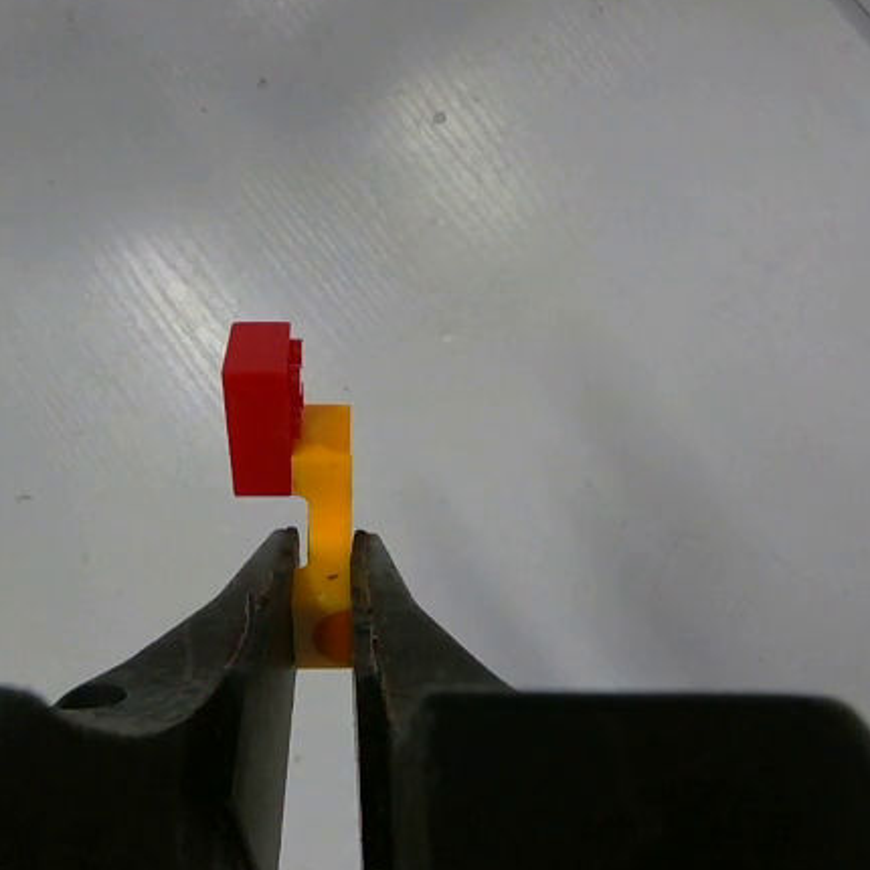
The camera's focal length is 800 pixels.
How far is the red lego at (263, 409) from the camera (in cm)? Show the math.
Actual size ≈ 2.8 cm
Edge pixels: (263, 322), (263, 494)
Size in pixels = 494 - 322 = 172 px
Depth = focal length * actual size / size in pixels = 800 * 2.8 / 172 = 13.0 cm
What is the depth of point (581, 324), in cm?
26.4
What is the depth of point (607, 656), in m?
0.274
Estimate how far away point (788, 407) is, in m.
0.254
